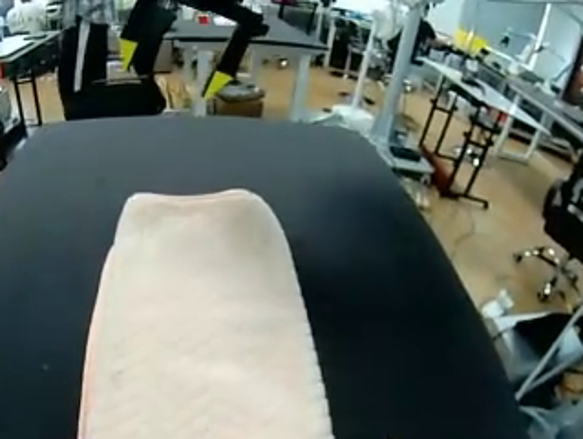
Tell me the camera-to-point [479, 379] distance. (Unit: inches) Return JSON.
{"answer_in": 13.6}
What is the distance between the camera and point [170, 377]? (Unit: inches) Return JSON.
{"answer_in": 10.0}
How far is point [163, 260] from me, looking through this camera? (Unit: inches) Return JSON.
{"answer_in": 13.9}
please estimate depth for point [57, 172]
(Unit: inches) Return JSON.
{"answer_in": 20.3}
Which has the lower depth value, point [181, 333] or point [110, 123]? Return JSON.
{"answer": "point [181, 333]"}
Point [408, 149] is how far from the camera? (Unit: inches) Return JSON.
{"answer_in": 90.6}
